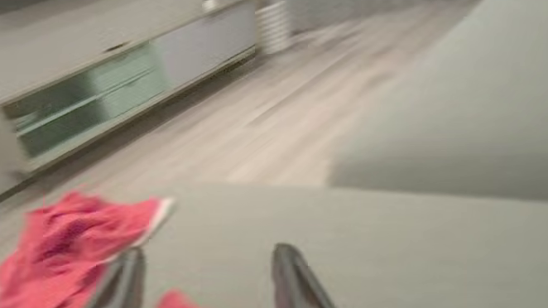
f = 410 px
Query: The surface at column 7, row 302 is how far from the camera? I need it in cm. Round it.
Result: 34 cm
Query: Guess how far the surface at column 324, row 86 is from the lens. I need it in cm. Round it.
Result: 227 cm
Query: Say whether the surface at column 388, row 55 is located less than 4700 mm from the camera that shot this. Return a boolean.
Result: True
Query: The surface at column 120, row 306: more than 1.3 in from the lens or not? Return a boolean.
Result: True
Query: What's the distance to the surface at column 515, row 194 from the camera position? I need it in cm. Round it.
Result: 48 cm
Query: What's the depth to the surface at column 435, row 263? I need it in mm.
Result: 282 mm
